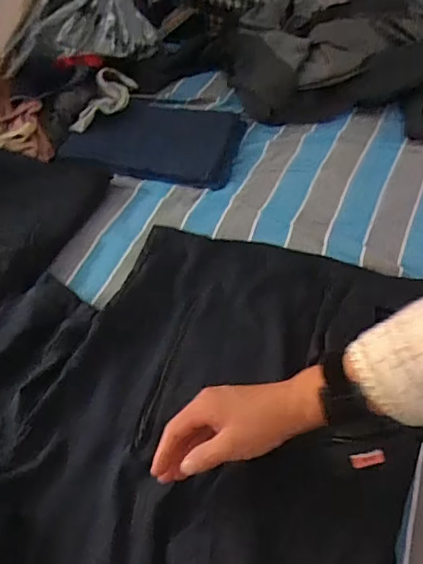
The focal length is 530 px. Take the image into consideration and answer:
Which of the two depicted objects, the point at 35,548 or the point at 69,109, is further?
the point at 69,109

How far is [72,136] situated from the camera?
2.958ft

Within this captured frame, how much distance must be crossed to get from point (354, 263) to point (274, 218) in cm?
13.8

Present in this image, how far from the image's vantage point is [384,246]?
0.75 meters

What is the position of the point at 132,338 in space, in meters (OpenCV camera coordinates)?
(-0.099, 0.071, 0.659)

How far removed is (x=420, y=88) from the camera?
97.0cm

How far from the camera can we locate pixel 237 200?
0.81 m

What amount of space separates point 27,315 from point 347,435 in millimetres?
406

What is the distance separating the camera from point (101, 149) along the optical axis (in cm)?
87.5

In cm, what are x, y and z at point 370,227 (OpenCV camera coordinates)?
(23.1, -7.9, 76.8)

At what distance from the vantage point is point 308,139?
93.4 centimetres

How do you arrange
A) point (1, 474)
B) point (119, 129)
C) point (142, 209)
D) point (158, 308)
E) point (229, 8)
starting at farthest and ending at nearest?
point (229, 8) > point (119, 129) > point (142, 209) > point (158, 308) > point (1, 474)

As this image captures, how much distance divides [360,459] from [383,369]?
3.42 inches

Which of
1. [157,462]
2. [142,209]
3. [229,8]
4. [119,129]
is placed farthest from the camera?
[229,8]

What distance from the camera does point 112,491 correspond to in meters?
0.54

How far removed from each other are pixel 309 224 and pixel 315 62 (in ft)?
1.08

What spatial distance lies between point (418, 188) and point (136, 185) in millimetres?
451

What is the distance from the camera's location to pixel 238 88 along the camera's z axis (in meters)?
0.98

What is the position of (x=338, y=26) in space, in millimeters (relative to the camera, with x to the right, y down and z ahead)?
(227, -458, 943)

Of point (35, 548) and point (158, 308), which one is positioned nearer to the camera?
point (35, 548)

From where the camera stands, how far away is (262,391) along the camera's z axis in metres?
0.46

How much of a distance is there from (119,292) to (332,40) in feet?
1.98
